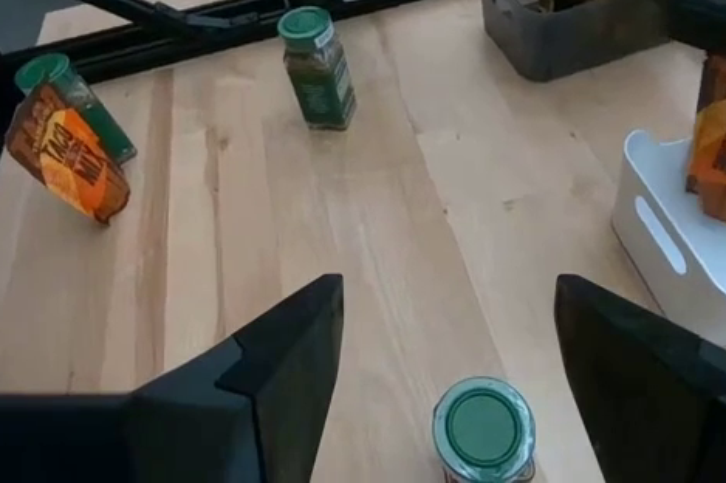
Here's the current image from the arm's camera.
With pixel x increasing to the right, is the image centre's x minus the packet at 53,143's x-coordinate negative or positive?
Answer:
positive
Suppose a fan blew on the green-lidded jar at 483,418 from the side that faces the centre of the picture. Which way would it get pushed, left or right?
Answer:
right
From the viewpoint of someone looking back toward the camera, is the packet at 53,143 right of the green-lidded jar at 483,418?
Answer:
yes
If you crop this photo from the bottom edge upward, is the green-lidded jar at 483,418 the last of the two to be cut away, compared with the packet at 53,143?
Answer:
no
